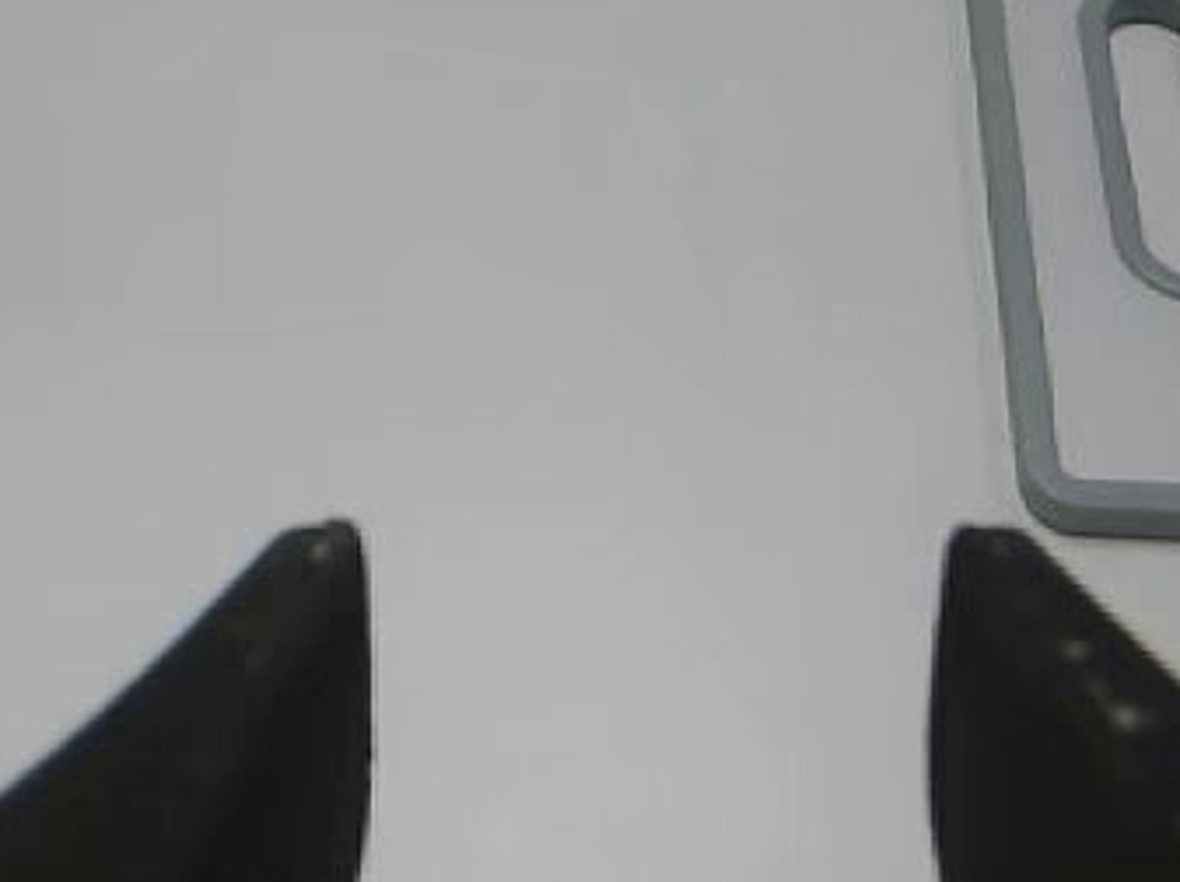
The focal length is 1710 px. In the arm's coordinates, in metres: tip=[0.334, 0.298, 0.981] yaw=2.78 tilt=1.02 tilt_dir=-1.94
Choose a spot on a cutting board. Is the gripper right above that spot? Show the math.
Cutting board: pixel (1031, 288)
Spot straight below the gripper: below the picture
Gap right in the picture: about 0.098 m
Gap up in the picture: about 0.189 m
Picture right, in the arm's axes = (cos(yaw), sin(yaw)) = (cos(2.78), sin(2.78)) = (-0.935, 0.354)
Picture up, in the arm's axes = (-sin(yaw), cos(yaw)) = (-0.354, -0.935)
Move = gap right * picture right + gap up * picture up = 0.098 * (-0.935, 0.354) + 0.189 * (-0.354, -0.935) = (-0.159, -0.142) m
Goal = tip + move = (0.334, 0.298) + (-0.159, -0.142) = (0.175, 0.156) m
Distance to move = sqrt((-0.159)^2 + (-0.142)^2) = 0.213 m
Lined up (within 0.02 m)? 0.213 >= 0.02, so no
